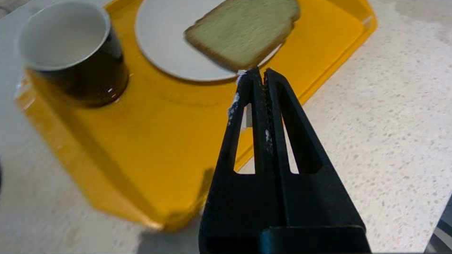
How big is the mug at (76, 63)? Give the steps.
True size ≈ 11.9 cm
Opposite edges: (52, 4), (93, 105)
Size in pixels = √((93 − 52)² + (105 − 4)²) = 109 px
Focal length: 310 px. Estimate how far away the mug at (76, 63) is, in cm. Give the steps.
Distance = focal length × true size ÷ size in pixels = 310 × 11.9 ÷ 109 = 33.8 cm
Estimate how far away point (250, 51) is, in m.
0.362
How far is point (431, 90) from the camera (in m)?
0.366
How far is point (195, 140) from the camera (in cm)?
34.3
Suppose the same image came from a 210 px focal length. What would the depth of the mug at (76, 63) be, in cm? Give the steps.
Distance = focal length × true size ÷ size in pixels = 210 × 11.9 ÷ 109 = 22.9 cm
